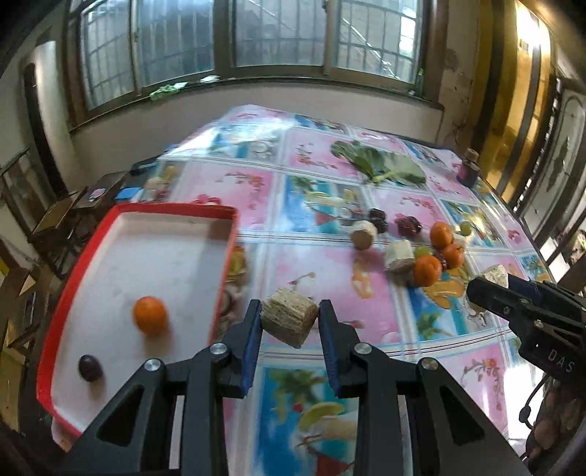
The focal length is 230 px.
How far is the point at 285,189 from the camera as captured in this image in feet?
1.114

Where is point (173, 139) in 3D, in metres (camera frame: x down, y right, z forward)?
(-0.697, -0.754, 1.191)

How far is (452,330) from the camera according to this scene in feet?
0.619

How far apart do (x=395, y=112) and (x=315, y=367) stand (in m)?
1.426

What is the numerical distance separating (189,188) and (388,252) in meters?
0.290

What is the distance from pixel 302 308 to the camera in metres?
0.107

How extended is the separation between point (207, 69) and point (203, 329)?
5.125ft

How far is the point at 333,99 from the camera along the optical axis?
1065mm

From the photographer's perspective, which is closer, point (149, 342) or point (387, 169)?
point (149, 342)

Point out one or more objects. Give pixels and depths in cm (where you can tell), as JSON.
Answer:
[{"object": "desk", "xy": [366, 322], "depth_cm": 20.2}, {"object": "dark grape", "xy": [89, 368]}, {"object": "red-rimmed tray", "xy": [66, 293]}]

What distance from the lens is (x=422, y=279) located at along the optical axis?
217 millimetres

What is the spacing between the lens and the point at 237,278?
23.5 cm

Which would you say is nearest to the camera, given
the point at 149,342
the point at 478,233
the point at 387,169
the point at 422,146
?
the point at 149,342

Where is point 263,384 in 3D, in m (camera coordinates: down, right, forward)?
(0.113, -0.022, 0.161)

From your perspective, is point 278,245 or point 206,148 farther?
point 206,148

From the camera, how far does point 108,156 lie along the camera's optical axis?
3.872ft

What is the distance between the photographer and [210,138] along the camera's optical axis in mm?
378

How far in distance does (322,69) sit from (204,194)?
124.2 cm
